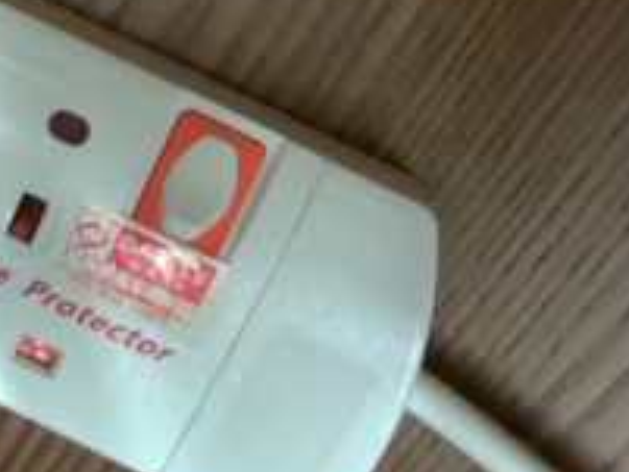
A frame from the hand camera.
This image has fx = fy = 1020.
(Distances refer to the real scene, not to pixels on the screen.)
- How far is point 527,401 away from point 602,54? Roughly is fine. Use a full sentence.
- The straight-line distance between point 527,401 and point 602,54 is 0.07 meters.
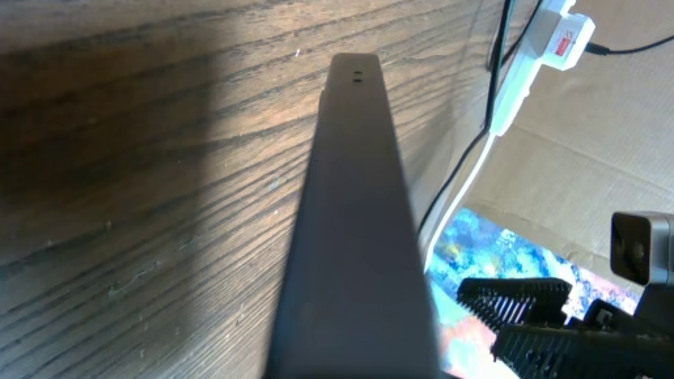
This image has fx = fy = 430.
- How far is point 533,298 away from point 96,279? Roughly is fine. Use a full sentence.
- The straight-line distance between point 533,298 and point 96,279 is 0.30 meters.
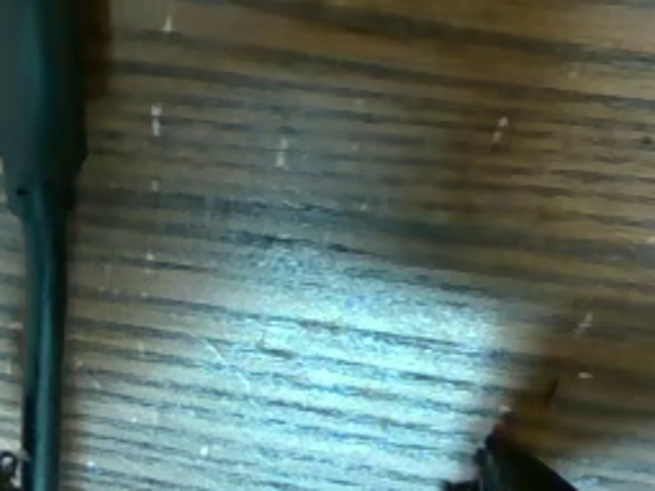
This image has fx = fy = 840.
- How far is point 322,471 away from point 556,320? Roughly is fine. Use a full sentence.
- The straight-line distance between point 322,471 and point 556,320 is 0.03 meters.
